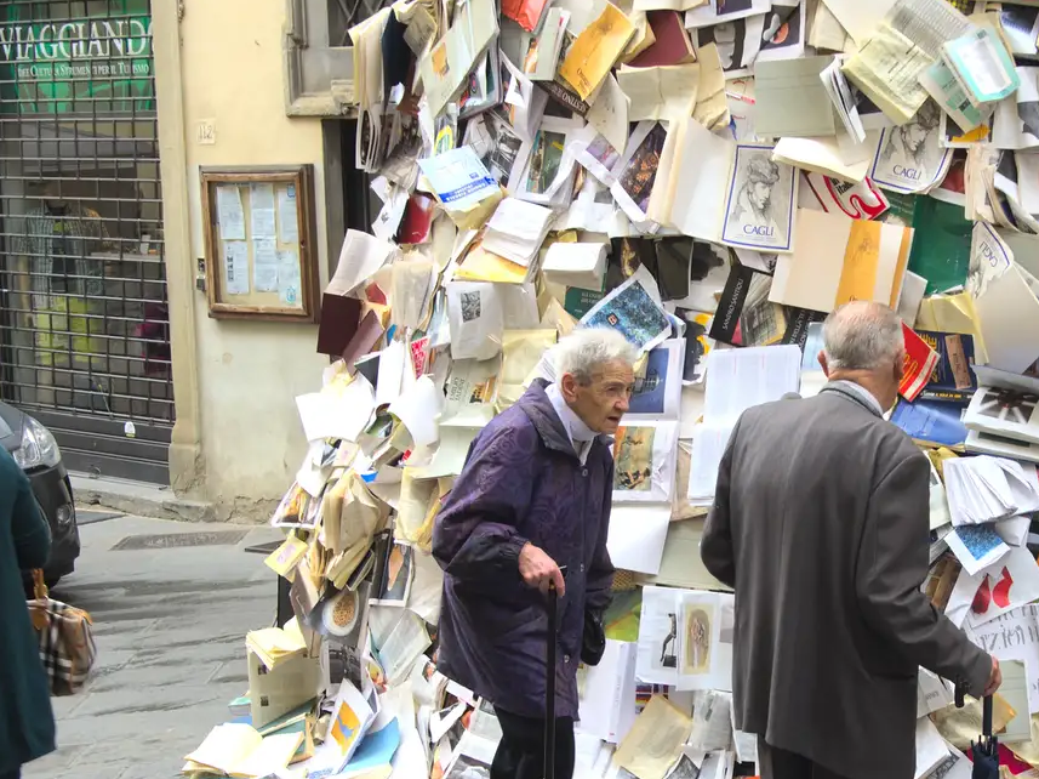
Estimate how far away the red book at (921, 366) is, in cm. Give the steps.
Edge pixels: (911, 327), (907, 399)
Actual size ≈ 22.0 cm
Apparent size = √((911 - 907)² + (399 - 327)²) = 72 px
Focal length ≈ 1950 px
Distance = focal length × actual size / apparent size = 1950 × 22.0 / 72 = 595.8 cm
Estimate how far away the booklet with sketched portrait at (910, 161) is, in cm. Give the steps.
Edge pixels: (874, 157), (950, 157)
Actual size ≈ 22.5 cm
Apparent size = 950 - 874 = 76 px
Distance = focal length × actual size / apparent size = 1950 × 22.5 / 76 = 577.3 cm
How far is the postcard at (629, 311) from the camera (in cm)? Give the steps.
Edge pixels: (577, 329), (649, 274)
Actual size ≈ 28.3 cm
Apparent size = √((649 - 577)² + (329 - 274)²) = 91 px
Distance = focal length × actual size / apparent size = 1950 × 28.3 / 91 = 606.4 cm
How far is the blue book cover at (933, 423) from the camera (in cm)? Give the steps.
Edge pixels: (890, 421), (964, 426)
Actual size ≈ 22.5 cm
Apparent size = √((964 - 890)² + (426 - 421)²) = 74 px
Distance = focal length × actual size / apparent size = 1950 × 22.5 / 74 = 592.9 cm
